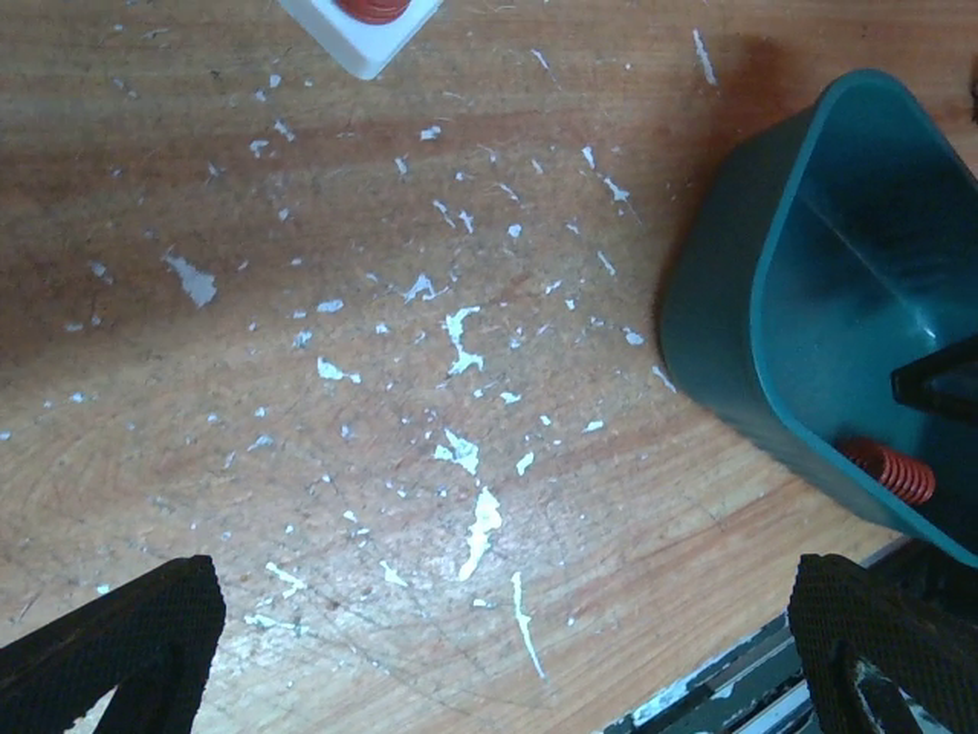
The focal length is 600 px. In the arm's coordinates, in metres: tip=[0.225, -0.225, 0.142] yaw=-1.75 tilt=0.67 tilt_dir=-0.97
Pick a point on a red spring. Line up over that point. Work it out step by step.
Red spring: pixel (908, 477)
Where the gripper would land: (326, 472)
Gap right in the image ≈ 0.303 m
Gap up in the image ≈ -0.024 m
Image right, in the arm's axes = (cos(yaw), sin(yaw)) = (cos(-1.75), sin(-1.75)) = (-0.178, -0.984)
Image up, in the arm's axes = (-sin(yaw), cos(yaw)) = (0.984, -0.178)
Move = gap right · image right + gap up · image up = 0.303 · (-0.178, -0.984) + (-0.024) · (0.984, -0.178) = (-0.078, -0.294) m
New position = tip + move = (0.225, -0.225) + (-0.078, -0.294) = (0.147, -0.519) m
Distance to move = √((-0.078)² + (-0.294)²) = 0.304 m
Lined up before moving (within 0.02 m)? 0.304 ≥ 0.02, so no
